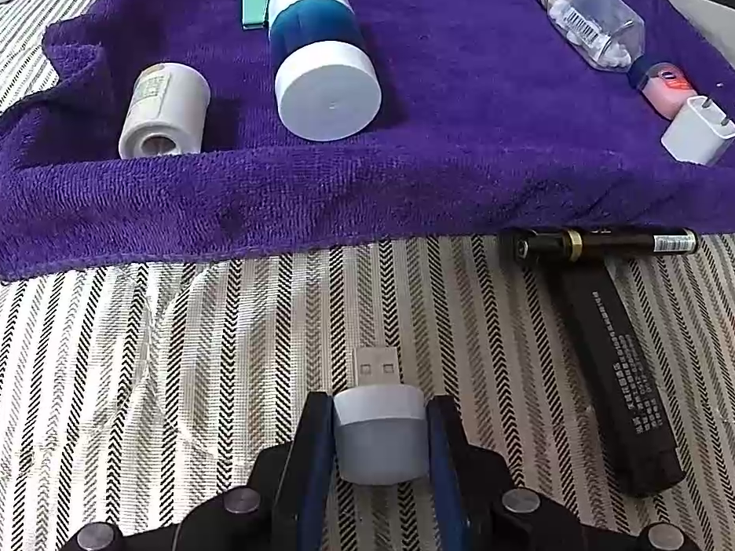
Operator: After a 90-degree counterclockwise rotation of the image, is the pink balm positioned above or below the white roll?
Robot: above
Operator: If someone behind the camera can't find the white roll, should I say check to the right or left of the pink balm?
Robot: left
